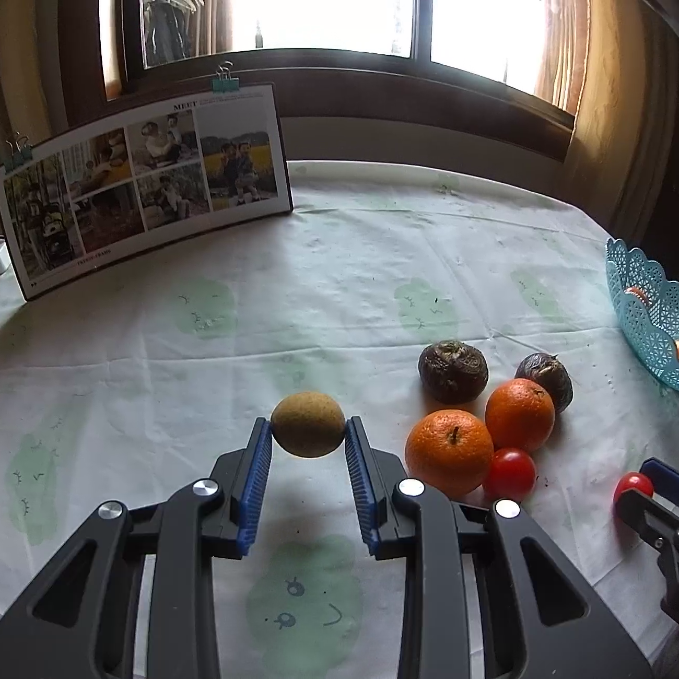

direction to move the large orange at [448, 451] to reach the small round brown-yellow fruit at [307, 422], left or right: left
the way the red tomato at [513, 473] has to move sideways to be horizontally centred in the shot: left.
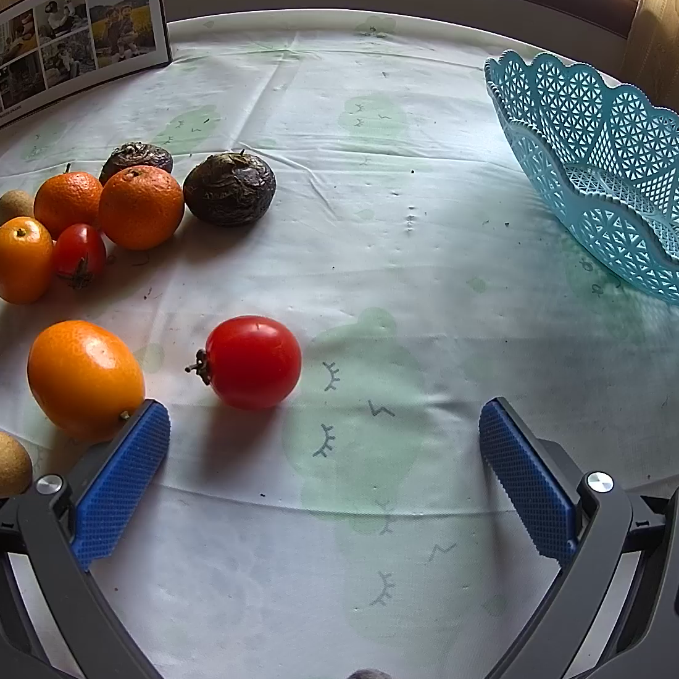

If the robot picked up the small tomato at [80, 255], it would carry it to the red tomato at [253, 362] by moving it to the right in the frame.
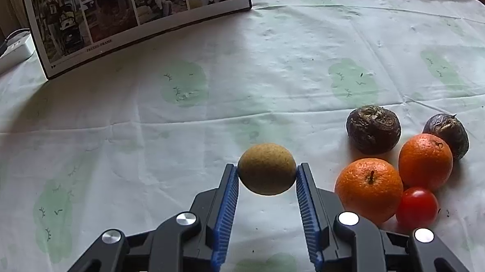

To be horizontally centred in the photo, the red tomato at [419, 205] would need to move left.
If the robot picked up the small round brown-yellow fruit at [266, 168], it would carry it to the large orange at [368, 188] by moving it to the right in the frame.
